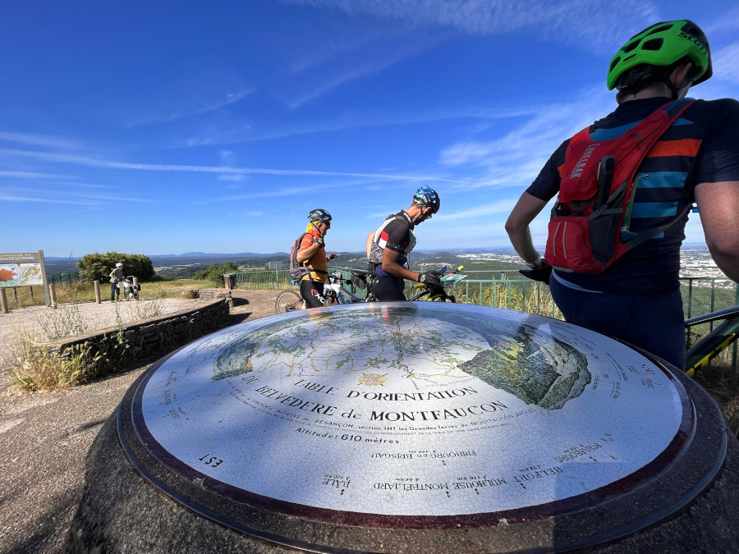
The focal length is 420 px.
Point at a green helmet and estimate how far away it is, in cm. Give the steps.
Pixel: (662, 52)
Opposite edges: (608, 66), (707, 42)
Apparent size = sqrt((707 - 608)**2 + (66 - 42)**2) = 102 px
Real size ~ 26.5 cm
Distance = focal length * real size / apparent size = 420 * 26.5 / 102 = 109.1 cm
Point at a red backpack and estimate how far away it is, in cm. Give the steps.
Pixel: (603, 194)
Opposite edges: (562, 270), (669, 103)
Apparent size = sqrt((669 - 562)**2 + (270 - 103)**2) = 198 px
Real size ~ 51.7 cm
Distance = focal length * real size / apparent size = 420 * 51.7 / 198 = 109.7 cm
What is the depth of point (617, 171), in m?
1.064
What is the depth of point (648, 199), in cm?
105.7
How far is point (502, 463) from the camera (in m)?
0.778
